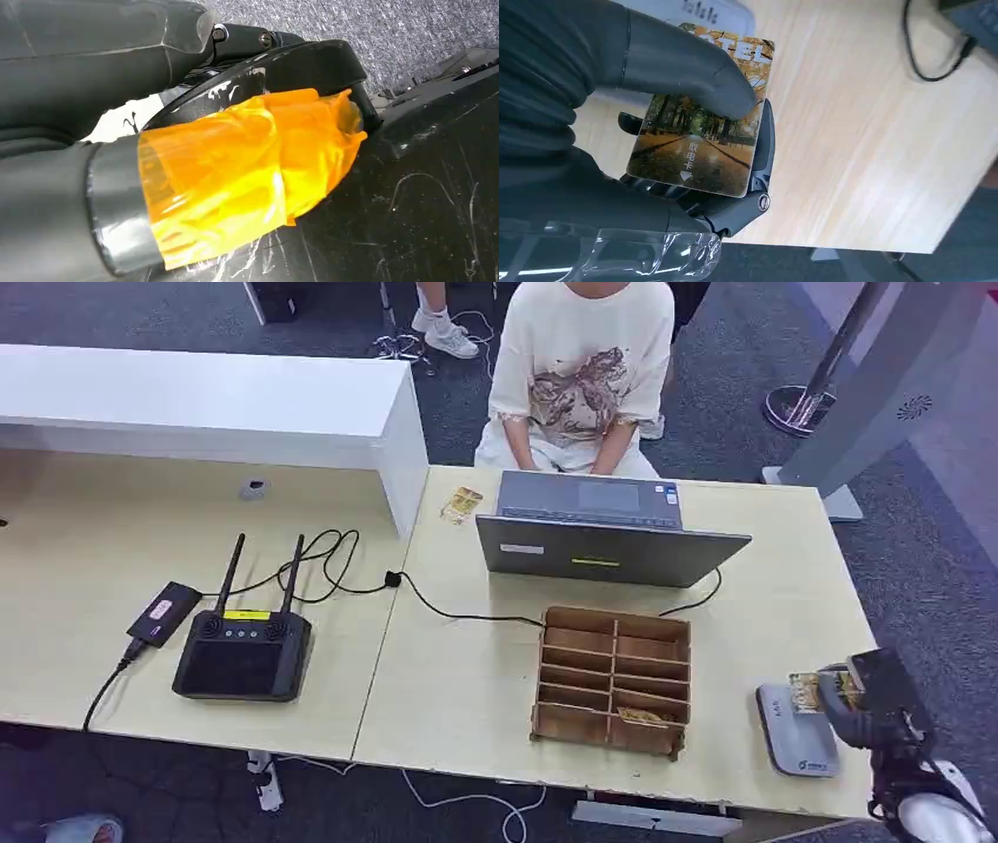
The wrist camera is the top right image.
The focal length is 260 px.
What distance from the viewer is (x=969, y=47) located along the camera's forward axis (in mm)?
286

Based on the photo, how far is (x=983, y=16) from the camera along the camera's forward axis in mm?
252

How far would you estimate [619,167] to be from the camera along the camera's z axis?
0.20 metres

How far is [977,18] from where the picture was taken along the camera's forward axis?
0.841 feet
